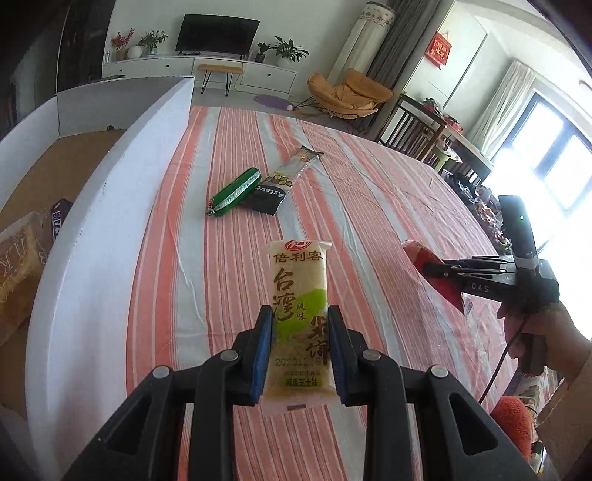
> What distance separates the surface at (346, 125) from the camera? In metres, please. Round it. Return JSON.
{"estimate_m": 2.23}
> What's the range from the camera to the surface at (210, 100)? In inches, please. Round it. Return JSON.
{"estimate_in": 65}
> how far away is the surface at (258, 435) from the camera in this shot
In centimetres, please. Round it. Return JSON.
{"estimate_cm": 12}
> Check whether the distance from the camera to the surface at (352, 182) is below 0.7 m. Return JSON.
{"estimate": true}
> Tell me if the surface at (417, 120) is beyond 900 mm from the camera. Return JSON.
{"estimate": true}
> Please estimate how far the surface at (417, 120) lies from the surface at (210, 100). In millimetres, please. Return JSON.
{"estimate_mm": 1980}
